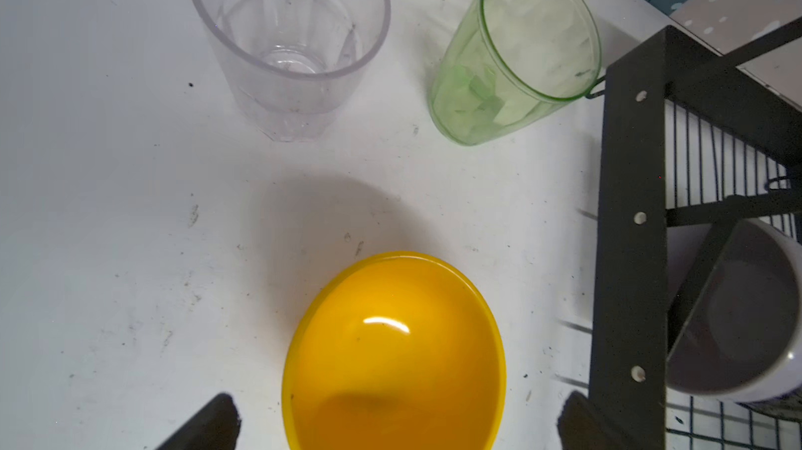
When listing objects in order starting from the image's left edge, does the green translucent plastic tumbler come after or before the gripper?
after
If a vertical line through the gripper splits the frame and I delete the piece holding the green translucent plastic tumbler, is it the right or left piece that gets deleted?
right
